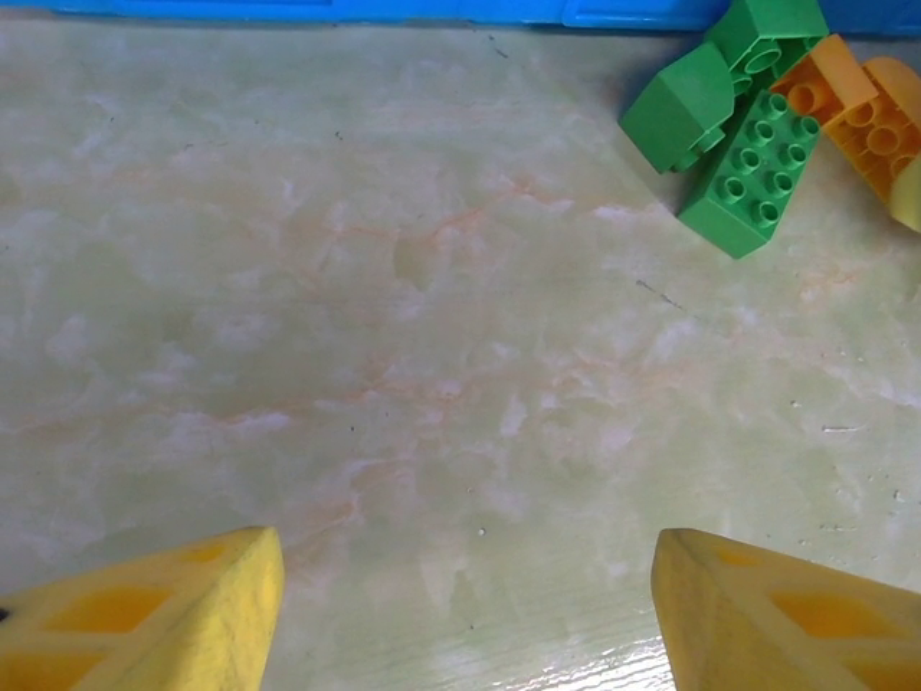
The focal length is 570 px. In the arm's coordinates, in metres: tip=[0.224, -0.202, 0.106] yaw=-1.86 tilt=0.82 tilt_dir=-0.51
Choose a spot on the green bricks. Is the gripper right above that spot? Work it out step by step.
Green bricks: at (743, 159)
Spot straight below the gripper: (401, 516)
Offset right in the image ≈ 0.122 m
Offset up in the image ≈ 0.132 m
Image right, in the arm's axes = (cos(yaw), sin(yaw)) = (cos(-1.86), sin(-1.86)) = (-0.285, -0.958)
Image up, in the arm's axes = (-sin(yaw), cos(yaw)) = (0.958, -0.285)
Move = offset right · image right + offset up · image up = 0.122 · (-0.285, -0.958) + 0.132 · (0.958, -0.285) = (0.092, -0.154) m
Target = tip + move = (0.224, -0.202) + (0.092, -0.154) = (0.316, -0.356) m
Distance to move = √(0.092² + (-0.154)²) = 0.179 m
Lined up (within 0.02 m)? 0.179 ≥ 0.02, so no
